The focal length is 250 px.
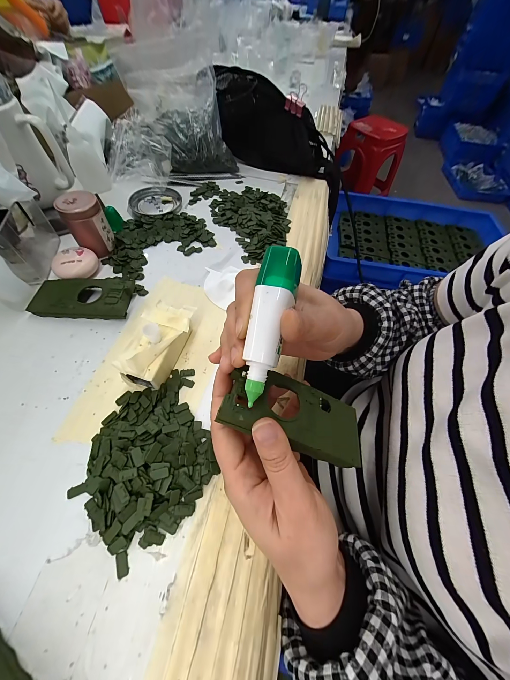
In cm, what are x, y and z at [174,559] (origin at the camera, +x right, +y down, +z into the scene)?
(-5.7, 15.6, 17.5)

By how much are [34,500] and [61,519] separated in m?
0.028

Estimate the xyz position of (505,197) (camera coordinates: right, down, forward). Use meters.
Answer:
(1.970, -1.118, 1.931)

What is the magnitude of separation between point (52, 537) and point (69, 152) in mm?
474

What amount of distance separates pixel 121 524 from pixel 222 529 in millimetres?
72

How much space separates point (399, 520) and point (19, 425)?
1.070 feet

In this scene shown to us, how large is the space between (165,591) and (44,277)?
0.337m

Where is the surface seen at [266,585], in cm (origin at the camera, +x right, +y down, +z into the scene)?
(0.8, 16.9, 17.0)

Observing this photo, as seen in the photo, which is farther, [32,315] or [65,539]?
[32,315]

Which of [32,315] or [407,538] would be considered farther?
[32,315]

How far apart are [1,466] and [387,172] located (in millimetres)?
2142

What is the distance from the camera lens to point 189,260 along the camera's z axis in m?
0.334

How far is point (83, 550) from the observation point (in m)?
0.174

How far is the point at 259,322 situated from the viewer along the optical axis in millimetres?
148

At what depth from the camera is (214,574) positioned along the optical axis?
16.8 centimetres

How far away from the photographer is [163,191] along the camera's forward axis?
407 mm

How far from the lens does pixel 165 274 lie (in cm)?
31.7

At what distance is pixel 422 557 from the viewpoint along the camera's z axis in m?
0.168

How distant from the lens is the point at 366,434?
0.954ft

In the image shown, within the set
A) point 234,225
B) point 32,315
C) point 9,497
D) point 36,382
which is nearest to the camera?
point 9,497

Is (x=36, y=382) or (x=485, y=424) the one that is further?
(x=36, y=382)

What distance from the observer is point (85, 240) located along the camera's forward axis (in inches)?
12.09

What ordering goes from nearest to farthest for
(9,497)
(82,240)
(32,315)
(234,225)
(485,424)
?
(485,424) → (9,497) → (32,315) → (82,240) → (234,225)
